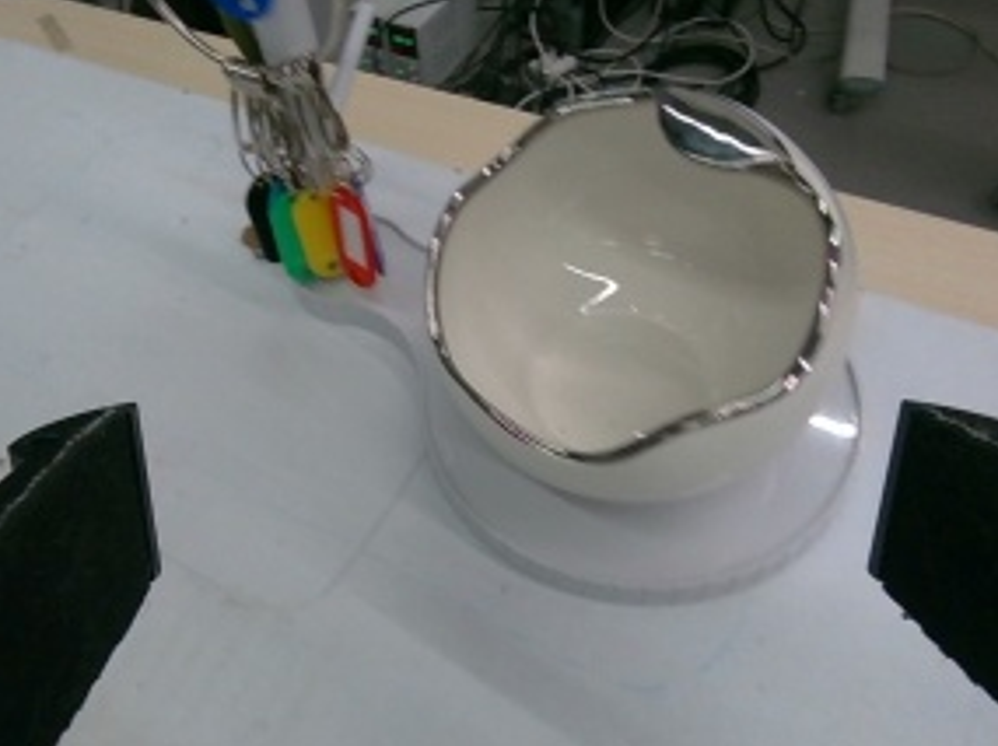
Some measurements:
What's the egg-shaped white bowl at (646, 271)'s width, in centimetres? Digits only.

12.7

